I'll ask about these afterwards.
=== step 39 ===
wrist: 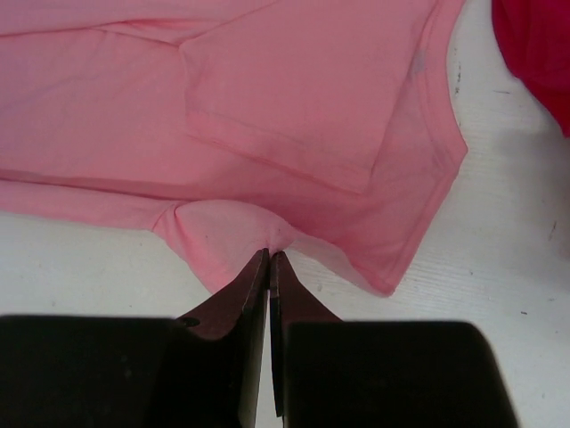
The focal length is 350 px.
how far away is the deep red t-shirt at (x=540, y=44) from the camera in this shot Roughly 218 mm.
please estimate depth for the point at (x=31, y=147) Roughly 353 mm.
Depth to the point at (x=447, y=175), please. Roughly 272 mm.
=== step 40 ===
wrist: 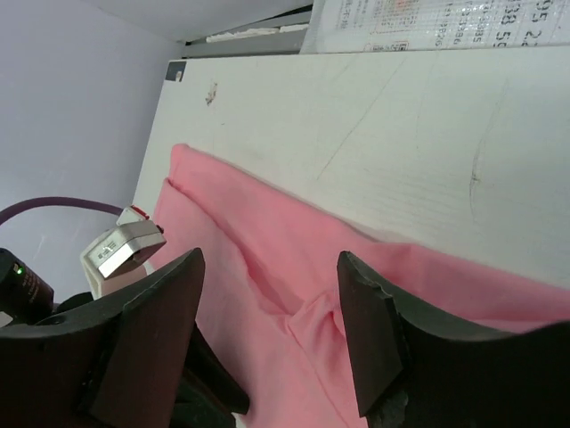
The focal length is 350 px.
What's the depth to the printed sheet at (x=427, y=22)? Roughly 222 mm.
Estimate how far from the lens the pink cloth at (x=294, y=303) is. Roughly 264 mm.
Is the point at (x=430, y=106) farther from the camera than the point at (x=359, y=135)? Nope.
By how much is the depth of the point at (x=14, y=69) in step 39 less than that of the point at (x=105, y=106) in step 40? 333 mm.
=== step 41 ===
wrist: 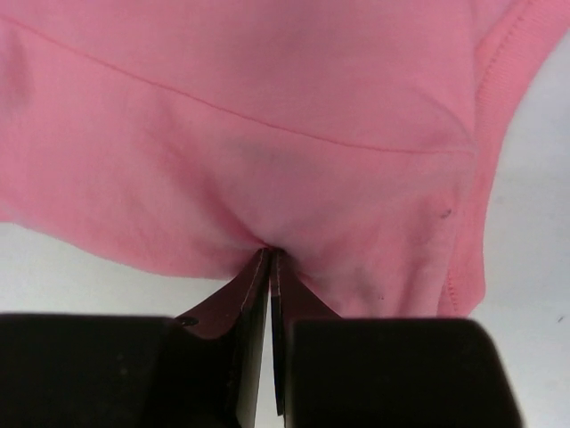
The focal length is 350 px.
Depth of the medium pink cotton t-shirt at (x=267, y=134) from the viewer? Roughly 127 mm.
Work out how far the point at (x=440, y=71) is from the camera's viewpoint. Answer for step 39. Roughly 260 mm.
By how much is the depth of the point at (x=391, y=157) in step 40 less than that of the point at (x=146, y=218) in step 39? 114 mm.
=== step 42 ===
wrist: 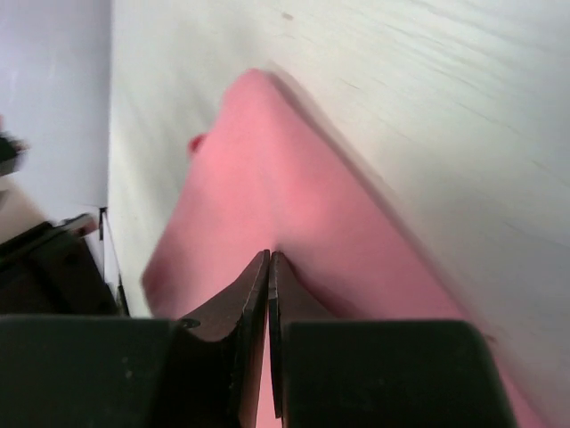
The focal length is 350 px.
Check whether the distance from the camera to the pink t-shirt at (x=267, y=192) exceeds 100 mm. Yep.
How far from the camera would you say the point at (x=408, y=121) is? Roughly 111 mm.
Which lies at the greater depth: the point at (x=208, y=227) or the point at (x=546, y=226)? The point at (x=208, y=227).
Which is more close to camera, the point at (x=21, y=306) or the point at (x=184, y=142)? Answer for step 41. The point at (x=184, y=142).
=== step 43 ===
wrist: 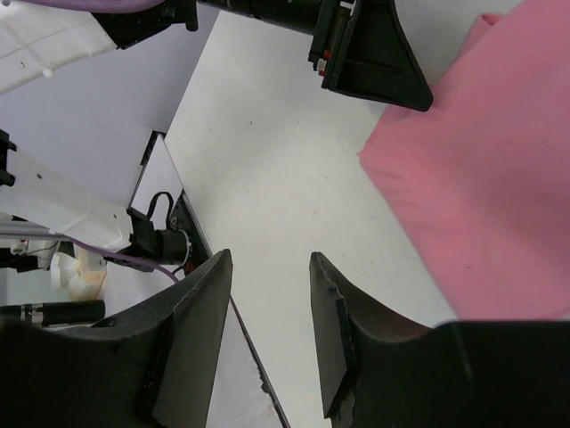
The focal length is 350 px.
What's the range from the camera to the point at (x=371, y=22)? Roughly 237 mm.
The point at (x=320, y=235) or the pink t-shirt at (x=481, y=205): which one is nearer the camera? The pink t-shirt at (x=481, y=205).
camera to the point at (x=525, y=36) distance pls Roughly 251 mm.
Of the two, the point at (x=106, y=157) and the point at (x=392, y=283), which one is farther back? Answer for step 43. The point at (x=106, y=157).
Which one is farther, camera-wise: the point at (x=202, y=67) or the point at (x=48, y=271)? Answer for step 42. The point at (x=202, y=67).
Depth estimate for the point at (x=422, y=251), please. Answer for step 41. Roughly 137 mm.
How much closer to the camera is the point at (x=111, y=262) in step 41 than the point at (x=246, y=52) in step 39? 125 mm.
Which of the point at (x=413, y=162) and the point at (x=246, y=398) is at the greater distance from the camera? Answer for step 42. The point at (x=413, y=162).
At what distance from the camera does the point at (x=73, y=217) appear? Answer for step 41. Roughly 150 mm.
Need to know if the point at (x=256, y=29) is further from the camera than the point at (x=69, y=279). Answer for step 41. Nope.
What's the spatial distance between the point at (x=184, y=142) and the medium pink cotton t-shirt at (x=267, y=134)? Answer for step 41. Roughly 33 mm.
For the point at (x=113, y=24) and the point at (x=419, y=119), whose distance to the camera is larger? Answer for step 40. The point at (x=113, y=24).
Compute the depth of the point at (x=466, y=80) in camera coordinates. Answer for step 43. Roughly 276 mm.
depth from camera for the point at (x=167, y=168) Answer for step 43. Roughly 747 mm.
